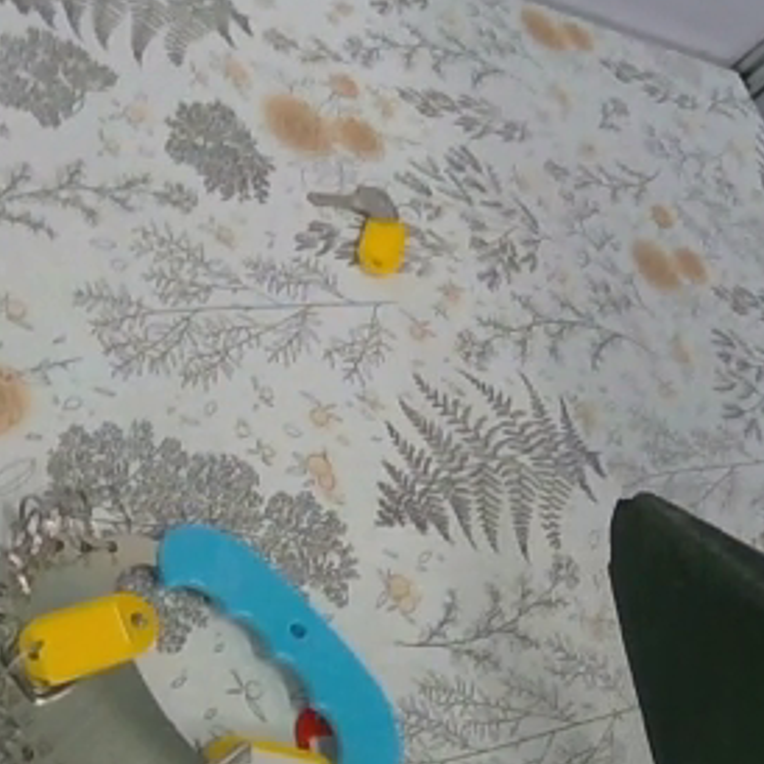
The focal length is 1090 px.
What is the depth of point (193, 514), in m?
0.408
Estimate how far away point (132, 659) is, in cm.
36.6
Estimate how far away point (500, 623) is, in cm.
46.2
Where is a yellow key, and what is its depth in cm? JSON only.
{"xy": [71, 642], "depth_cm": 34.8}
